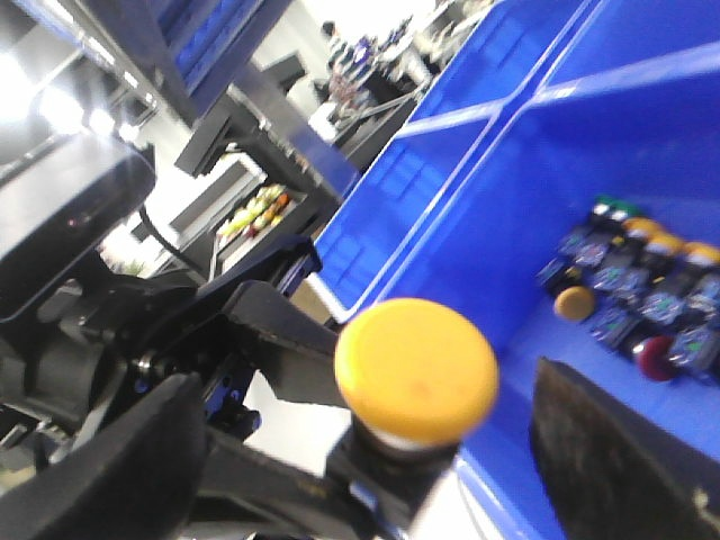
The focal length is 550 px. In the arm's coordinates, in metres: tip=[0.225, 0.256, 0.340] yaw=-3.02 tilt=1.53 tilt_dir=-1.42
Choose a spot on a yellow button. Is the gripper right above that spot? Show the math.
Yellow button: pixel (416, 370)
Where the gripper would land: (384, 422)
Gap right in the picture ≈ 0.010 m
Gap up in the picture ≈ 0.012 m
Picture right, in the arm's axes = (cos(yaw), sin(yaw)) = (cos(-3.02), sin(-3.02)) = (-0.993, -0.121)
Picture up, in the arm's axes = (-sin(yaw), cos(yaw)) = (0.121, -0.993)
Move = gap right × picture right + gap up × picture up = 0.010 × (-0.993, -0.121) + 0.012 × (0.121, -0.993) = (-0.008, -0.013) m
Target = tip + move = (0.225, 0.256) + (-0.008, -0.013) = (0.217, 0.243) m
Length of the move = √((-0.008)² + (-0.013)²) = 0.015 m
Lined up (within 0.02 m)? 0.015 < 0.02, so yes
